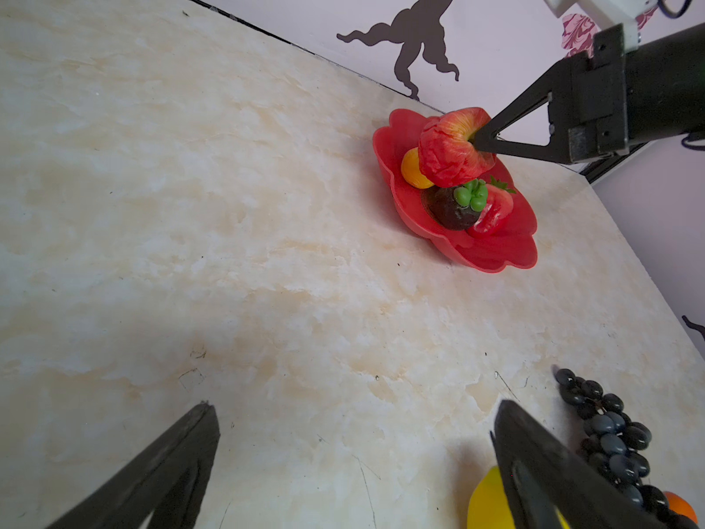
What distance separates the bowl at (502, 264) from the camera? 327 mm
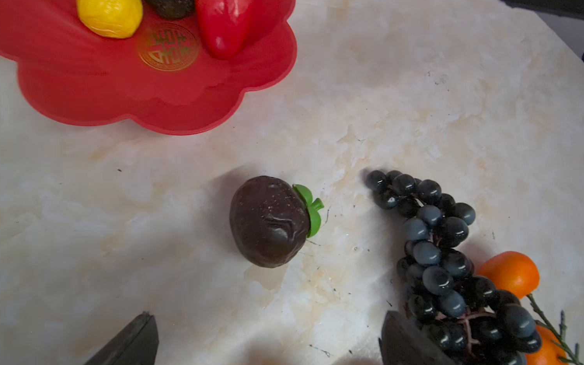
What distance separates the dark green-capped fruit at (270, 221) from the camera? 169 mm
